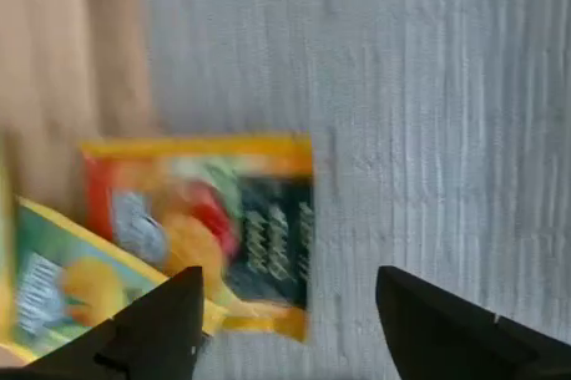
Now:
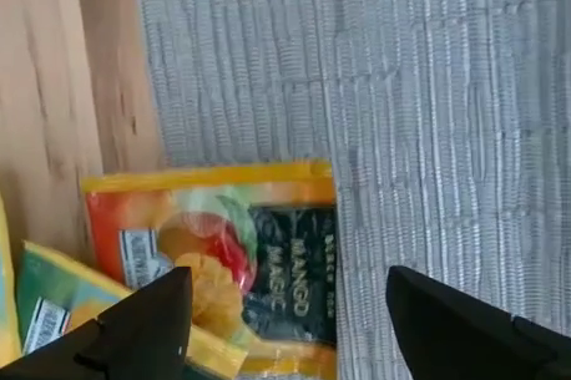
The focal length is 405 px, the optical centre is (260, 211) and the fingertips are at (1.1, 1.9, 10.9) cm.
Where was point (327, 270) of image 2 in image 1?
[303, 238]
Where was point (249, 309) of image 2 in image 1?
[232, 272]
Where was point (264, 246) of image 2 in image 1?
[247, 213]
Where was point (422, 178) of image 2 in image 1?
[392, 159]
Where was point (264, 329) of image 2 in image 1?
[244, 291]
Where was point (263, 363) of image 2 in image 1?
[241, 321]
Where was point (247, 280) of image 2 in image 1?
[230, 245]
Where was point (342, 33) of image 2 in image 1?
[327, 20]
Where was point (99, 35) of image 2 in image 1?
[102, 11]
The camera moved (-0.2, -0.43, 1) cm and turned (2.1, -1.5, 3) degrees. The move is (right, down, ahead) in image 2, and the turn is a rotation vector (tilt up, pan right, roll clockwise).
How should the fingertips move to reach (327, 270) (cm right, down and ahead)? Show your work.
In image 1: (303, 238)
Lens distortion: small
With the camera's turn undone = (303, 238) rotated by (-2.1, 1.5, -3) degrees = (316, 250)
Disparity in y = 250 - 270 = -20 px
Pixels from centre = 250 - 211 = 39 px
Depth = (focal length * move down - pixels from centre * move ahead) / disparity = (405 * (-0.43) - 39 * 1) / (-20) = (-174.15 - 39) / (-20) = -213.15 / (-20) = 10.7 cm
Right of the camera = (x - centre x) * depth / focal length = (327 - 260) * 10.7 / 405 = 1.8 cm
Down from the camera = (y - centre y) * depth / focal length = (270 - 211) * 10.7 / 405 = 1.6 cm
From the fingertips = (right, down, depth) - fingertips = (1.8, 1.6, 10.7) - (1.1, 1.9, 10.9) = (0.7, -0.3, -0.2) cm
Would the fingertips close on that exact spot? yes
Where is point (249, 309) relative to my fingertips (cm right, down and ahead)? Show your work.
In image 1: (232, 272)
Lens distortion: small
With the camera's turn undone = (232, 272) rotated by (-2.1, 1.5, -3) degrees = (246, 288)
Disparity in y = 288 - 309 = -21 px
Pixels from centre = 288 - 211 = 77 px
Depth = (focal length * move down - pixels from centre * move ahead) / disparity = (405 * (-0.43) - 77 * 1) / (-21) = (-174.15 - 77) / (-21) = -251.15 / (-21) = 12.0 cm
Right of the camera = (x - centre x) * depth / focal length = (249 - 260) * 12.0 / 405 = -0.3 cm
Down from the camera = (y - centre y) * depth / focal length = (309 - 211) * 12.0 / 405 = 2.9 cm
From the fingertips = (right, down, depth) - fingertips = (-0.3, 2.9, 12.0) - (1.1, 1.9, 10.9) = (-1.4, 1.0, 1.1) cm
Would the fingertips close on that exact spot? maybe
